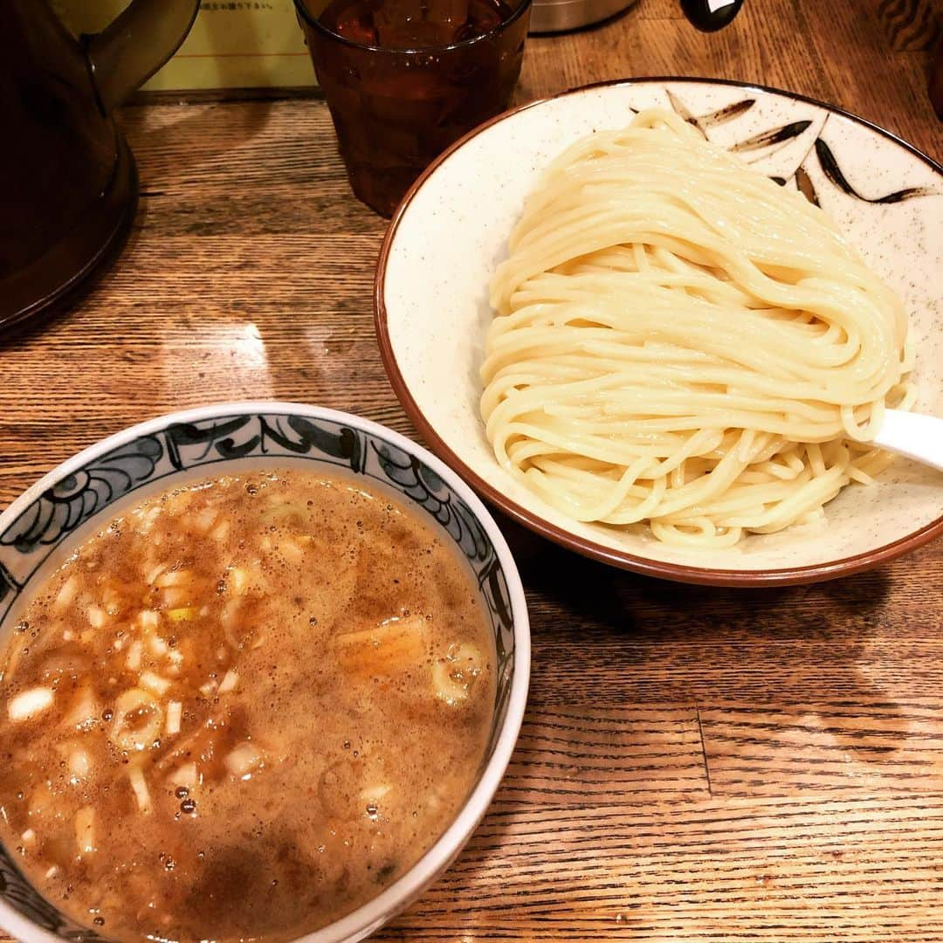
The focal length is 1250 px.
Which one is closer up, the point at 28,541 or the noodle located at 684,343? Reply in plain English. Looking at the point at 28,541 and the noodle located at 684,343, what sits nearer the lens is the point at 28,541.
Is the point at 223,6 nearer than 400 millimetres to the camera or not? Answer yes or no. No
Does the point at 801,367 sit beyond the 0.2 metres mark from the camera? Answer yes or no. Yes
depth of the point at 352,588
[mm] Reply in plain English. Measured from the camera, the point at 352,588 is 386 millimetres away.
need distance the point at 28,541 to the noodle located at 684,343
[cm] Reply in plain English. Going straight from the point at 28,541 to the noodle located at 684,343 covers 23.0 centimetres.
